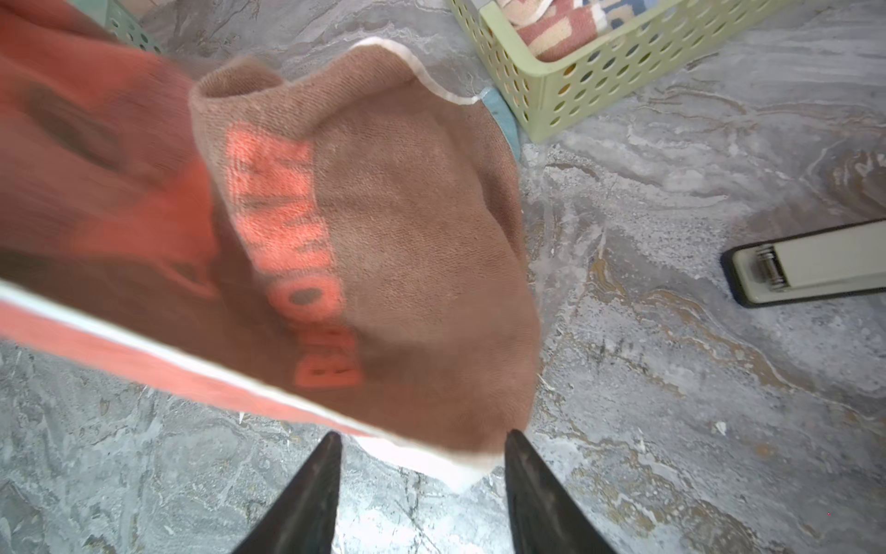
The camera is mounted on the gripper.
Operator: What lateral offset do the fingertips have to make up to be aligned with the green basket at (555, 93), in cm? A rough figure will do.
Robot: 9 cm right, approximately.
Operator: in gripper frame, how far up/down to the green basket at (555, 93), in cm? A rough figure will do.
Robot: The gripper should go 9 cm up.
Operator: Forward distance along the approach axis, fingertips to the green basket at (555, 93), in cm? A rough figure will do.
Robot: Around 16 cm forward.
